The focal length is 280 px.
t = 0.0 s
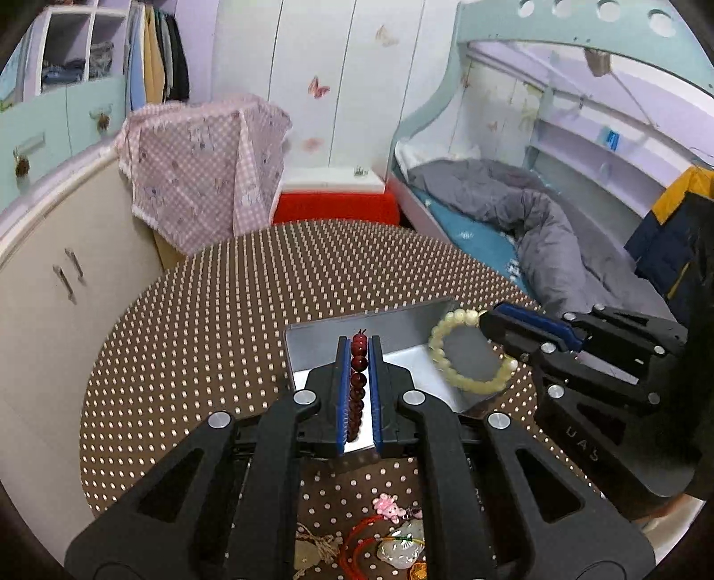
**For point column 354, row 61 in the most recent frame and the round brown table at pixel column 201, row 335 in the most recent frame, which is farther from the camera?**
Of the two, point column 354, row 61 in the most recent frame and the round brown table at pixel column 201, row 335 in the most recent frame, the farther is point column 354, row 61 in the most recent frame.

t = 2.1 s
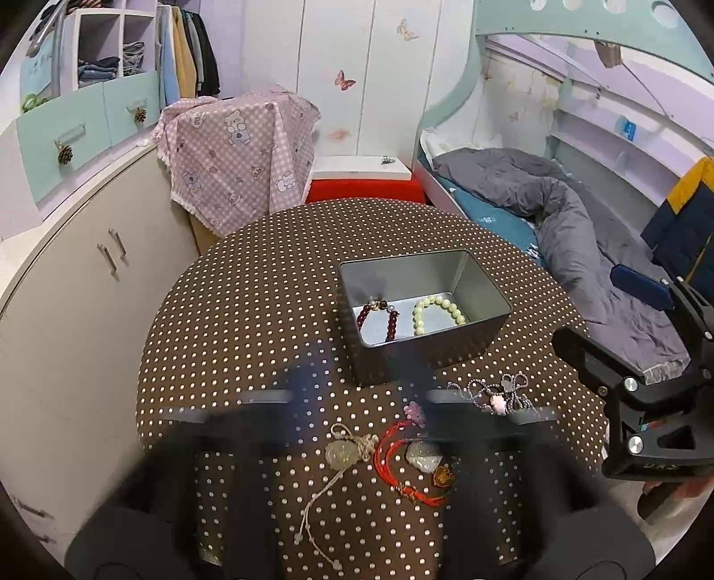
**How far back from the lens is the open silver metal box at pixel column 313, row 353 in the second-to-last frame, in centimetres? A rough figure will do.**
The depth at the open silver metal box at pixel column 313, row 353 in the second-to-last frame is 20 centimeters.

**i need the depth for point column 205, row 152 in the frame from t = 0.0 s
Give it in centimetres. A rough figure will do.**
Point column 205, row 152 in the frame from t = 0.0 s appears at a camera distance of 73 centimeters.

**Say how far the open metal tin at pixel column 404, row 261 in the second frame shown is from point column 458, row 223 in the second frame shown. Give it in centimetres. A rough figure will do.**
The 3D distance between the open metal tin at pixel column 404, row 261 in the second frame shown and point column 458, row 223 in the second frame shown comes to 23 centimeters.

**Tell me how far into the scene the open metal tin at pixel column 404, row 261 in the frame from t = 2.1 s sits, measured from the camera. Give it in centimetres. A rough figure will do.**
The camera's distance to the open metal tin at pixel column 404, row 261 in the frame from t = 2.1 s comes out to 27 centimeters.

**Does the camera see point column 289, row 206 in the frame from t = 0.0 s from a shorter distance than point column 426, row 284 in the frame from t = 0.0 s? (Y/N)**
N

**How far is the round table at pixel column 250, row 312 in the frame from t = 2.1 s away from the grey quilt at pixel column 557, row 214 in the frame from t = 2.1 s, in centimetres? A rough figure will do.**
From the round table at pixel column 250, row 312 in the frame from t = 2.1 s to the grey quilt at pixel column 557, row 214 in the frame from t = 2.1 s it is 110 centimeters.

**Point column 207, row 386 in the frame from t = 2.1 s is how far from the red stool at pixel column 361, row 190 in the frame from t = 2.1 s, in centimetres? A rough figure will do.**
The distance separating the red stool at pixel column 361, row 190 in the frame from t = 2.1 s and point column 207, row 386 in the frame from t = 2.1 s is roughly 136 centimeters.

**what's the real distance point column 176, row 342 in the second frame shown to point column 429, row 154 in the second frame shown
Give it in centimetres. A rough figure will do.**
The vector from point column 176, row 342 in the second frame shown to point column 429, row 154 in the second frame shown has a length of 159 centimeters.

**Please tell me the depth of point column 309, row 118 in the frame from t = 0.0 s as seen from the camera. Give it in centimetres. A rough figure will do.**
Along the camera's viewing axis, point column 309, row 118 in the frame from t = 0.0 s is 136 centimeters out.

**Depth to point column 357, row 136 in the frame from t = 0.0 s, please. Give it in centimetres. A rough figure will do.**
The distance from the camera to point column 357, row 136 in the frame from t = 0.0 s is 149 centimeters.

